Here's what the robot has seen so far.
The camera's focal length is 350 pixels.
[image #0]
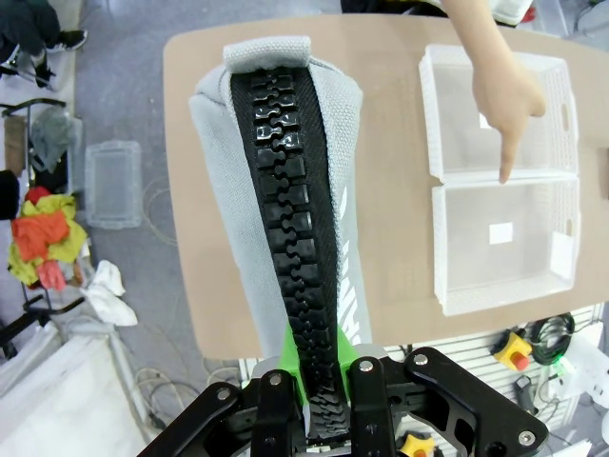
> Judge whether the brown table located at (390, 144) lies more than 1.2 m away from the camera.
No
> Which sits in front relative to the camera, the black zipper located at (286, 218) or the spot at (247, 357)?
black zipper located at (286, 218)
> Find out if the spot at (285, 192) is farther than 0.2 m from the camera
No
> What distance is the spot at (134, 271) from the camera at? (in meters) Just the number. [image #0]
1.445
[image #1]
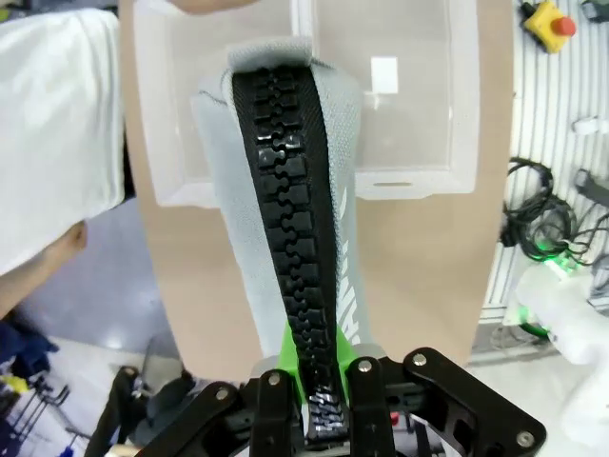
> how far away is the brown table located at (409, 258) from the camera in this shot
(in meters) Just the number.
0.534
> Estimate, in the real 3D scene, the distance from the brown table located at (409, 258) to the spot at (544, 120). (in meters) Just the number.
0.402
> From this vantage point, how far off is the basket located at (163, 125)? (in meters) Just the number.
0.461
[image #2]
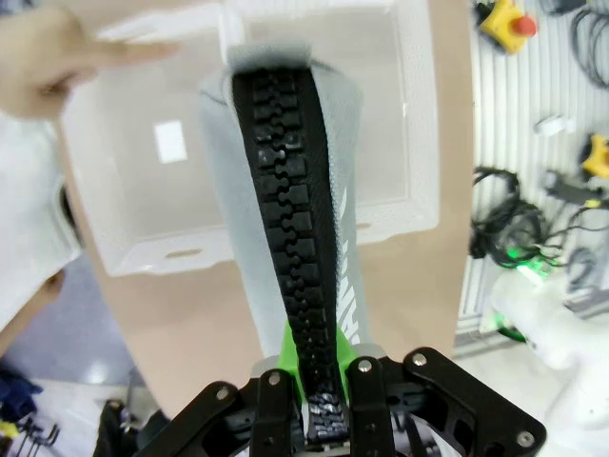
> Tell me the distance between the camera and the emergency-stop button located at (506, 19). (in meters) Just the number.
0.426
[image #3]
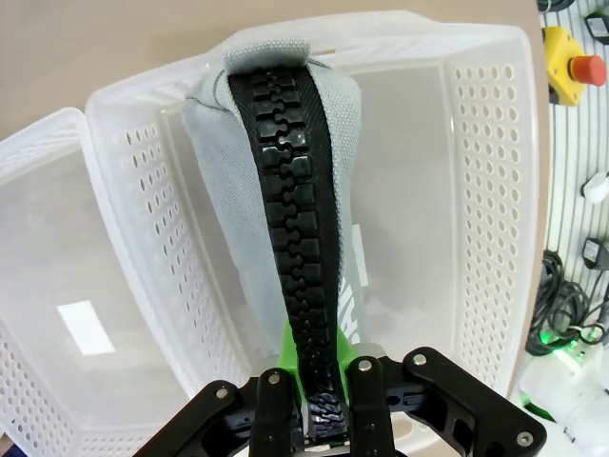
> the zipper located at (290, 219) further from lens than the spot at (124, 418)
No
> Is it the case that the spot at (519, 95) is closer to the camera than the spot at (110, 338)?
Yes
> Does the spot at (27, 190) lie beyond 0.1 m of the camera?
Yes
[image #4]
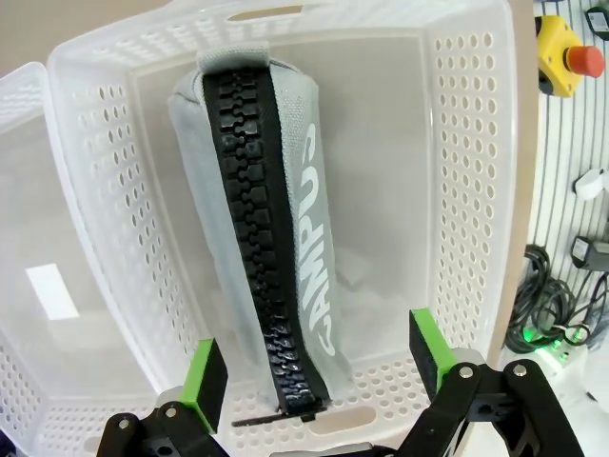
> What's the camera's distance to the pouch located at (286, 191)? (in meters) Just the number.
0.140
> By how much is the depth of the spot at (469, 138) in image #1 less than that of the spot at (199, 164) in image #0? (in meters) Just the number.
0.133
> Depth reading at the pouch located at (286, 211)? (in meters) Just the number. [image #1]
0.098
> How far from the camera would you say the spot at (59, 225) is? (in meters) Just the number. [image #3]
0.193
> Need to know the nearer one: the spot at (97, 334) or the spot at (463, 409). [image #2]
spot at (463, 409)
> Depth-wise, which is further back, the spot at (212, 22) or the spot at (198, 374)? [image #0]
spot at (198, 374)
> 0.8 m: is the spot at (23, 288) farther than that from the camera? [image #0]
Yes
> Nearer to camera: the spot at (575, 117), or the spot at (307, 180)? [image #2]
spot at (307, 180)
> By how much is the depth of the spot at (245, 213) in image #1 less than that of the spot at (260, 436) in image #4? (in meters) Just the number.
0.079
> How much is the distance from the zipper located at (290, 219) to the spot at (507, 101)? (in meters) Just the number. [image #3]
0.155
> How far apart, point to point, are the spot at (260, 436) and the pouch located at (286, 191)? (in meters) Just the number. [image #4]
0.194
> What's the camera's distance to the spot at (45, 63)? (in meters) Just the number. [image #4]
0.158
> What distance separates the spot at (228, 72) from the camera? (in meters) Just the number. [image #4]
0.131
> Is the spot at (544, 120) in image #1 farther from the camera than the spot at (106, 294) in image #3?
Yes
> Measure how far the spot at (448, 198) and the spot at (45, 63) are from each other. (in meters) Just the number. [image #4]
0.283
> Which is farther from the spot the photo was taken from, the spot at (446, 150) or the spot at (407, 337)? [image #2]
spot at (407, 337)
